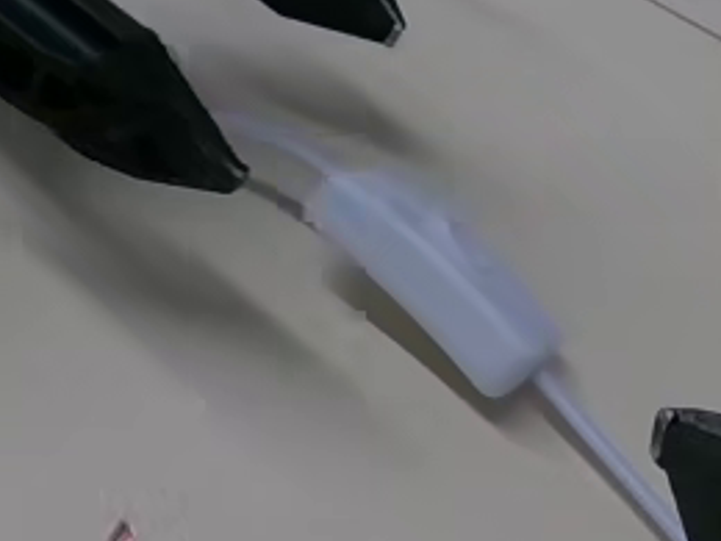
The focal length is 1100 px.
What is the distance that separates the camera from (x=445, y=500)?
219 millimetres

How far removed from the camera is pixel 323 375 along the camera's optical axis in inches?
9.33

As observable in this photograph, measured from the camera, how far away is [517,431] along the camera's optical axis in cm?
23.2

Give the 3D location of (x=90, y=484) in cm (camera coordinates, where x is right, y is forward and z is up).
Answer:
(-5.3, 21.0, -4.2)

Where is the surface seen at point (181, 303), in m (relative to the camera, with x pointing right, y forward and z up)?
(-0.041, 0.247, -0.008)

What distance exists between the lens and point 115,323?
24.0 centimetres

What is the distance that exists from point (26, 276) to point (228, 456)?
6.9 centimetres

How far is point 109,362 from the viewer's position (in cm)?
23.3

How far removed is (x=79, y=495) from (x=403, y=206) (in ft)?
0.289

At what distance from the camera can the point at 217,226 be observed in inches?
10.42

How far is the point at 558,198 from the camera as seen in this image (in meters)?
0.287

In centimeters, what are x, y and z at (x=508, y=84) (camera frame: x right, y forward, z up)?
(4.0, 31.9, 5.1)

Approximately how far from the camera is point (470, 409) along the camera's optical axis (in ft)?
0.771

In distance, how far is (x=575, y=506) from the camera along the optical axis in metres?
0.221

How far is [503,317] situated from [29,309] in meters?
0.103

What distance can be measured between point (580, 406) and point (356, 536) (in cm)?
6.0

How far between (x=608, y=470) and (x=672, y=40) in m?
0.163

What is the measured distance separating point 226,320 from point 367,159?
2.63 inches
